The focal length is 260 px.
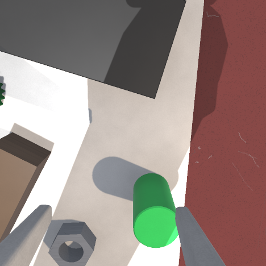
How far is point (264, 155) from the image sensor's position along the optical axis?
10.09 inches

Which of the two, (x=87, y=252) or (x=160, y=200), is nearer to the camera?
(x=160, y=200)

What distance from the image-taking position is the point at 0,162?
214 mm

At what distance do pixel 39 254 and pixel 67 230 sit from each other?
54mm

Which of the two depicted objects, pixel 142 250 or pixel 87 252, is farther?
pixel 142 250

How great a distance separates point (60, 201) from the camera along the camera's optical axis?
0.27 m

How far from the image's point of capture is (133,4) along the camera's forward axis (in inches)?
7.88

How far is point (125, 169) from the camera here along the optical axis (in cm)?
25.7

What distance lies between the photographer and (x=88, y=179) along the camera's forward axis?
26.0 centimetres

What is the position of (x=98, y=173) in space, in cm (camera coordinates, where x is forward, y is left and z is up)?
(25.8, 3.5, -4.0)

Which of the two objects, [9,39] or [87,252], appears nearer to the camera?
[9,39]

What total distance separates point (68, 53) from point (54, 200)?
5.77 inches

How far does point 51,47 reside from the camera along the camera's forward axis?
0.683 feet

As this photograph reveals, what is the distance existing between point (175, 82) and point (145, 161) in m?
0.08

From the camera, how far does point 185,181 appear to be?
0.26 meters

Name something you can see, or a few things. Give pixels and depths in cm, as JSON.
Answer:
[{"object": "cylinder", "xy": [153, 211], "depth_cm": 19.5}, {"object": "nut", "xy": [69, 253], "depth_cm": 27.0}, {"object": "box", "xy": [80, 33], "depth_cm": 20.5}]

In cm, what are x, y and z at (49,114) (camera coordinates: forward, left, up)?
(24.4, 7.8, 1.8)
